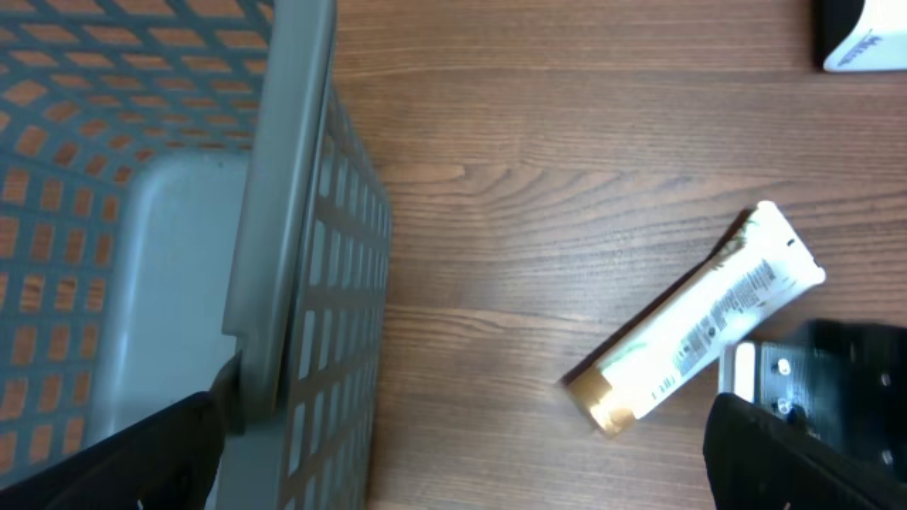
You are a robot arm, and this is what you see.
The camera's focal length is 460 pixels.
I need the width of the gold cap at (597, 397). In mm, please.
Approx. 24 mm.

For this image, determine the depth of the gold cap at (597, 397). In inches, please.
Approx. 12 in.

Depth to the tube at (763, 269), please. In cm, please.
Approx. 31 cm.

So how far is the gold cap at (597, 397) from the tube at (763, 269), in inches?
Approx. 6 in.

